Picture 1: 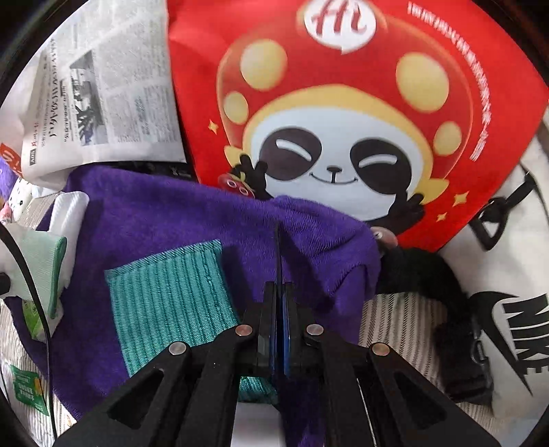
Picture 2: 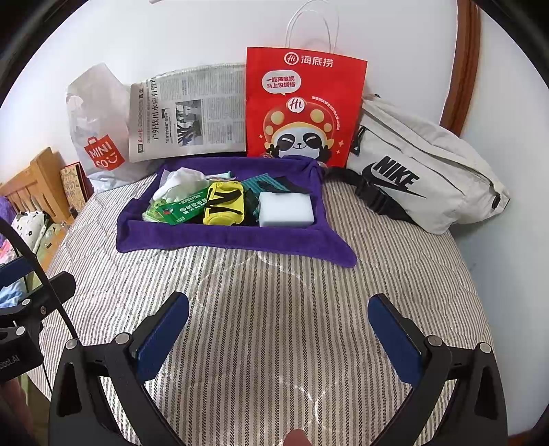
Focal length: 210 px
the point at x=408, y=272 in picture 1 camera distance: 14.3 centimetres
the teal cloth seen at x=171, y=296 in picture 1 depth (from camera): 11.9 centimetres
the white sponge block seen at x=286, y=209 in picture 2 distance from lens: 31.4 centimetres
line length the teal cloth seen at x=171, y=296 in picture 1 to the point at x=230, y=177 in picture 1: 9.4 centimetres
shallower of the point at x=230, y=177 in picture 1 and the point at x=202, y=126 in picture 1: The point at x=202, y=126 in picture 1
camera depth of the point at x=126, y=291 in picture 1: 11.5 centimetres
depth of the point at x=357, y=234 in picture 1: 12.6 centimetres
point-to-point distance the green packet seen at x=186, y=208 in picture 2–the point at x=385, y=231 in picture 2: 35.6 centimetres
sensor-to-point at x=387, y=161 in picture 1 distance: 10.2 centimetres
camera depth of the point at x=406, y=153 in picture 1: 9.3 centimetres
